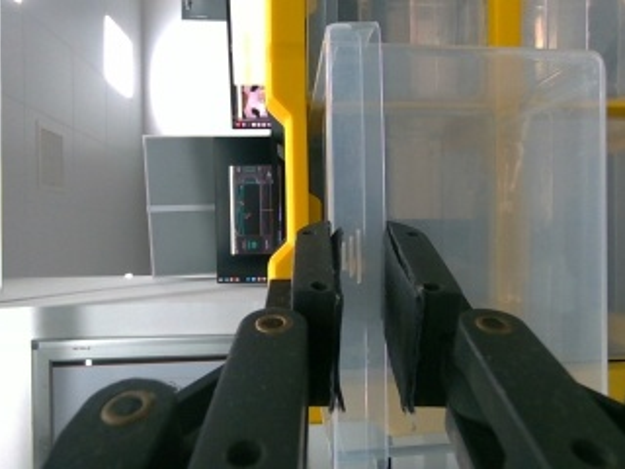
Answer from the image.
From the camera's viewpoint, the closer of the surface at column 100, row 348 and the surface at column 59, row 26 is the surface at column 100, row 348.
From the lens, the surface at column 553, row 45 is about eighteen centimetres away.
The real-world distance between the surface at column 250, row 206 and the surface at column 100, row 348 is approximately seventy-three centimetres.
